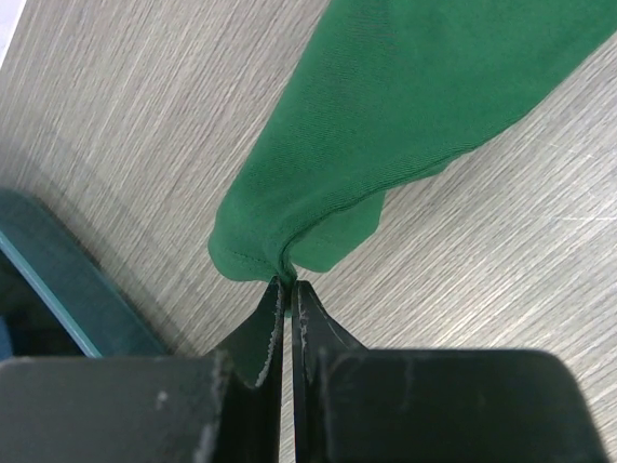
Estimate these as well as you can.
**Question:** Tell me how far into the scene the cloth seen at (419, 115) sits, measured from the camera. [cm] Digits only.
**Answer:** 21.1

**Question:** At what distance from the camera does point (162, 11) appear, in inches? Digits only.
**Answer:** 10.6

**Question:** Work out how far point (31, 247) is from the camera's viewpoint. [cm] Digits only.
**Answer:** 27.4

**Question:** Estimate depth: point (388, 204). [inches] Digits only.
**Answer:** 9.2

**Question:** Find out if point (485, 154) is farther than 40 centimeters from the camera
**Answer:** no

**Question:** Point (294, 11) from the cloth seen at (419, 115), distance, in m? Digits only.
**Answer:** 0.094

